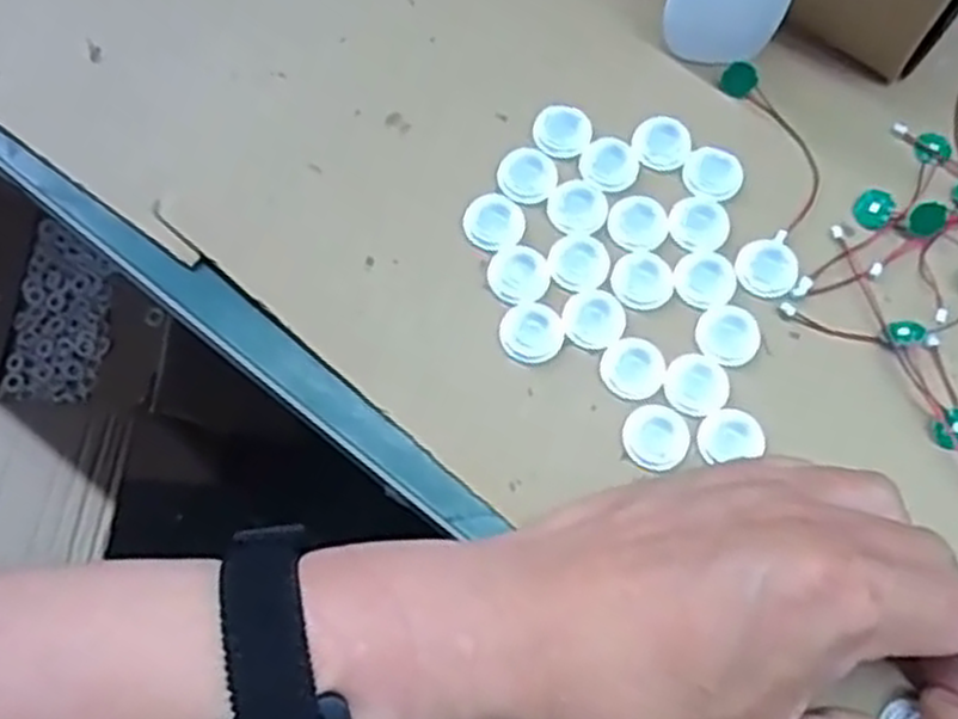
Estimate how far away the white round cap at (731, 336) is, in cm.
34.6
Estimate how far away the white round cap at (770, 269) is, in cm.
35.6
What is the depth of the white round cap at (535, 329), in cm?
34.6
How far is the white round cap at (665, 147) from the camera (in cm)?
37.3
